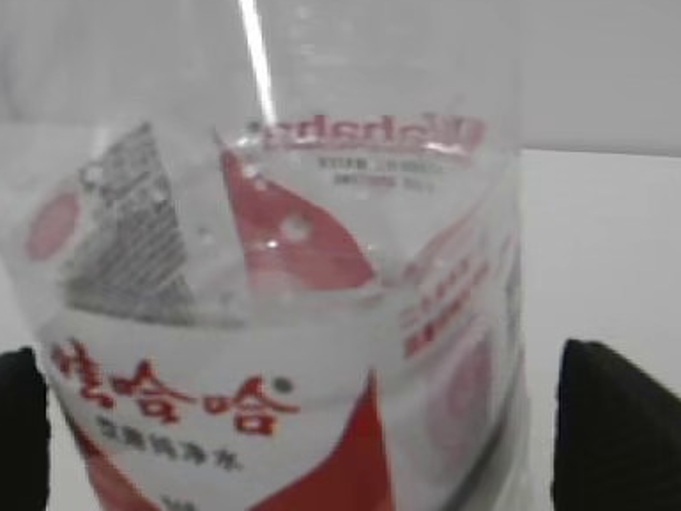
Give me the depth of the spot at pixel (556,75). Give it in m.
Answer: In camera coordinates, the spot at pixel (556,75) has a depth of 0.38 metres.
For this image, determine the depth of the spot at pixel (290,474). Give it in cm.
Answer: The spot at pixel (290,474) appears at a camera distance of 10 centimetres.
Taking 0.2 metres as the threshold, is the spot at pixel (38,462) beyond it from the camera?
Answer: no
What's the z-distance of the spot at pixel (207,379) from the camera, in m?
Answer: The spot at pixel (207,379) sits 0.09 metres from the camera.
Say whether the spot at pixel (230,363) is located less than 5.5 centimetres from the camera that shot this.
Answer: no
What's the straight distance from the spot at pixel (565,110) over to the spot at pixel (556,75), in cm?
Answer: The real-world distance between the spot at pixel (565,110) and the spot at pixel (556,75) is approximately 2 centimetres.
